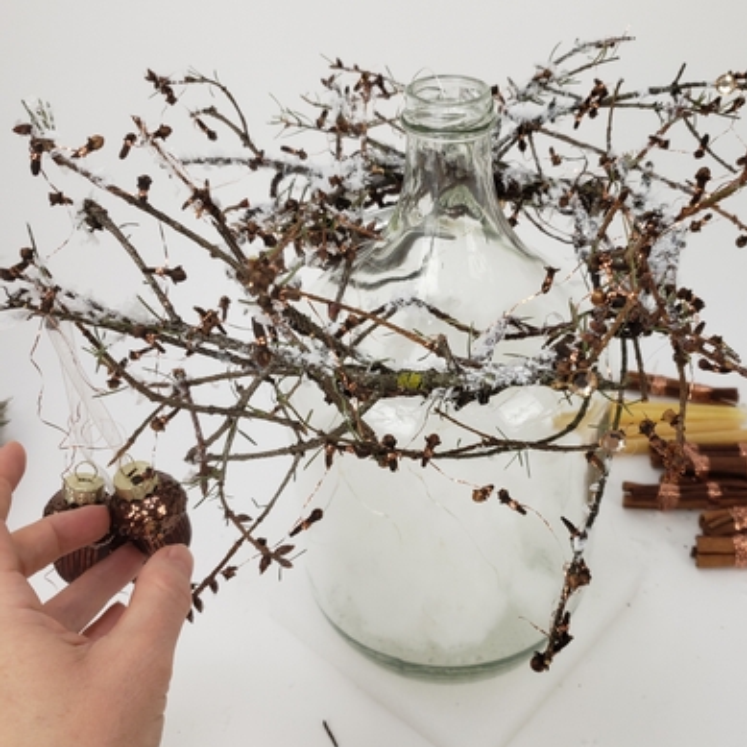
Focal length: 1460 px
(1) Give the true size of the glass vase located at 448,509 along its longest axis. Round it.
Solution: It comes to about 0.28 metres.
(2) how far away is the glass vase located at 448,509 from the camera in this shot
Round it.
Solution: The depth is 0.68 metres.
